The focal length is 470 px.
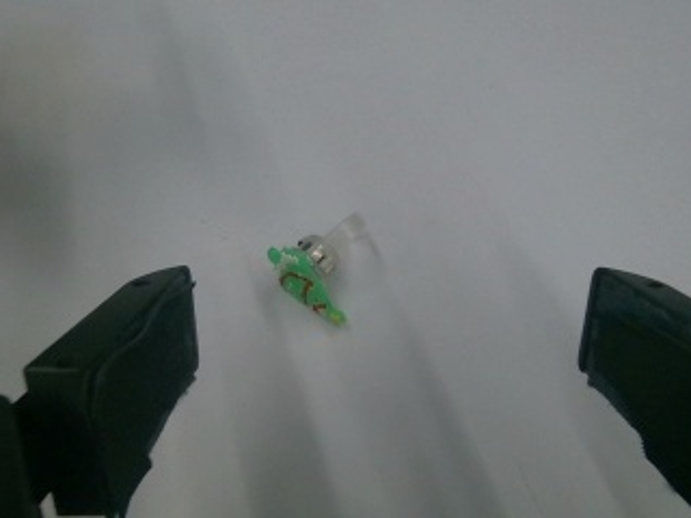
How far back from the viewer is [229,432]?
0.123 meters

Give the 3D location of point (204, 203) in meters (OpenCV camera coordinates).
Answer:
(-0.050, -0.019, 0.165)

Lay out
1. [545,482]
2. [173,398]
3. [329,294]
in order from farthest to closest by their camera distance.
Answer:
[329,294] → [545,482] → [173,398]

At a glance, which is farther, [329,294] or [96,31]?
[96,31]

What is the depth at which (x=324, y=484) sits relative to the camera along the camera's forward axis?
11.8 centimetres

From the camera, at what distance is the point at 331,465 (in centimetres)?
12.0

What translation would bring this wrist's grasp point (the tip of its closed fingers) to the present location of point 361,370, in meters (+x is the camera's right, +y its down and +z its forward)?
(-0.004, 0.025, 0.022)

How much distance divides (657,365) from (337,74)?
0.576 ft

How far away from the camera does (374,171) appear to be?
0.581 ft

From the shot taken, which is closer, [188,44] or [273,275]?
[273,275]

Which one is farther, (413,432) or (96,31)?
(96,31)

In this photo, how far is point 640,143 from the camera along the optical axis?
19.3 centimetres

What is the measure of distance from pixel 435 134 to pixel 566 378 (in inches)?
4.12

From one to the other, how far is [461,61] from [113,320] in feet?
0.655

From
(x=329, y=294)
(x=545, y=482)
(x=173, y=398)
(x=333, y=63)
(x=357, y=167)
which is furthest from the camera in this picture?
(x=333, y=63)

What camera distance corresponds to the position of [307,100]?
0.649ft

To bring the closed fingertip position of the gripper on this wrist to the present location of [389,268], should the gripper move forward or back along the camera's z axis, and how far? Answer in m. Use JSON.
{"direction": "forward", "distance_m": 0.041}

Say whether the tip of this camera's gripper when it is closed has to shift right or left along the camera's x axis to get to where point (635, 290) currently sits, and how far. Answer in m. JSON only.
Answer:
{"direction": "right", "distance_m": 0.039}

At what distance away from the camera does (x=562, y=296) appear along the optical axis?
0.151 meters

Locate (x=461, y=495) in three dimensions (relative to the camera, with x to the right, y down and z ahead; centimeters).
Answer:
(2.9, 6.0, 11.8)

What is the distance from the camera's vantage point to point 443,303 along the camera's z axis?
0.484ft

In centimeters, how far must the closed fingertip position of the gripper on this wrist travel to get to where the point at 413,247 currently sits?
5.0

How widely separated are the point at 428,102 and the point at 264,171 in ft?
0.258

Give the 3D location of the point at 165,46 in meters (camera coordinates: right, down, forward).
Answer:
(-0.082, -0.097, 0.214)

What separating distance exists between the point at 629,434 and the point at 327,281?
0.315ft

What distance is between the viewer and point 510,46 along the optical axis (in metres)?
0.228

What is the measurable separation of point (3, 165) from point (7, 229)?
0.103ft
